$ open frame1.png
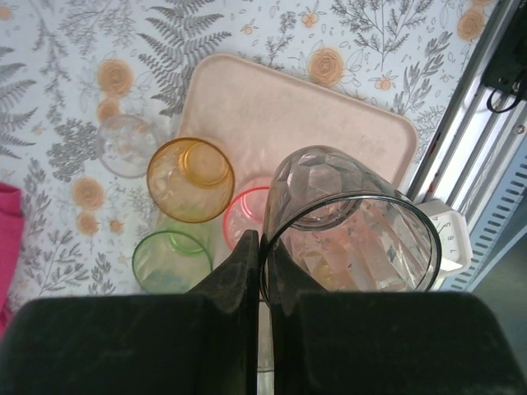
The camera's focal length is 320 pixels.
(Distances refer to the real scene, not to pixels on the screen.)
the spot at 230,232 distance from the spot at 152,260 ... 4.3 inches.
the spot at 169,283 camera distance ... 13.7 inches.
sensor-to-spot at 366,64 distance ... 14.0 inches.
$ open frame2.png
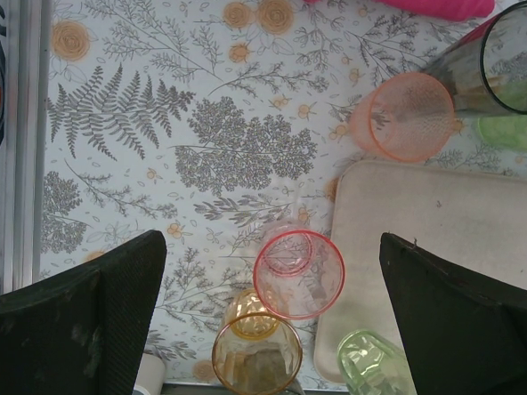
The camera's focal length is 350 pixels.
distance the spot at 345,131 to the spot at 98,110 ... 10.6 inches.
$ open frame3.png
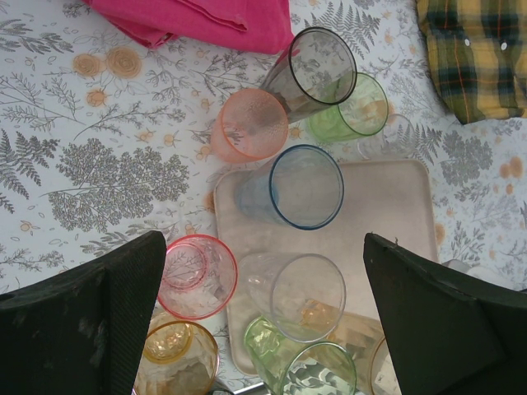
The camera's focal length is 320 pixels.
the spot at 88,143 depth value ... 14.5 inches.
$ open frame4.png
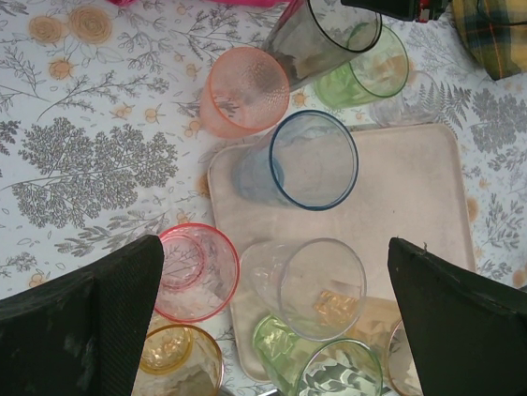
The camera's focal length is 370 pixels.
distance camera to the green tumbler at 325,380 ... 11.7 inches.
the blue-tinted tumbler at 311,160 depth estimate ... 14.1 inches.
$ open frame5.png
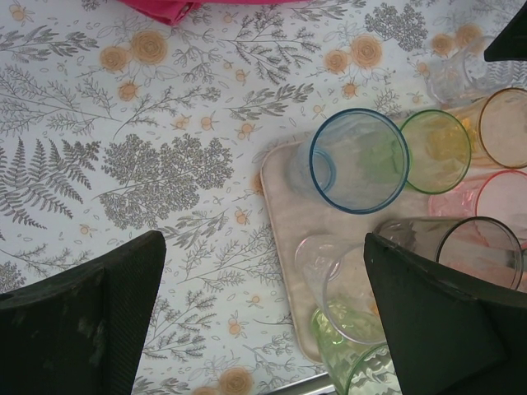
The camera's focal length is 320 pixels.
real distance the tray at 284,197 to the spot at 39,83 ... 11.8 inches.
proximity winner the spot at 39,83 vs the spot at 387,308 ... The spot at 387,308.
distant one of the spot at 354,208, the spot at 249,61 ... The spot at 249,61.
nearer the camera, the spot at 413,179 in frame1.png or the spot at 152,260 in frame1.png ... The spot at 152,260 in frame1.png.
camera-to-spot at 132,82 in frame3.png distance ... 15.4 inches.
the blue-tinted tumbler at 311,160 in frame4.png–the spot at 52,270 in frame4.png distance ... 10.6 inches.
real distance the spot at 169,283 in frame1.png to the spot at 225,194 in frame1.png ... 4.7 inches.
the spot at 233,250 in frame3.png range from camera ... 16.6 inches.
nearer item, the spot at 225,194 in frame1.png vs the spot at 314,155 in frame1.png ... The spot at 314,155 in frame1.png.
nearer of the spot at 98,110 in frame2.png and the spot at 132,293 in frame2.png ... The spot at 132,293 in frame2.png.
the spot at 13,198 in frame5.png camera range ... 13.6 inches.
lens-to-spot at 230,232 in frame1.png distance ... 16.3 inches.
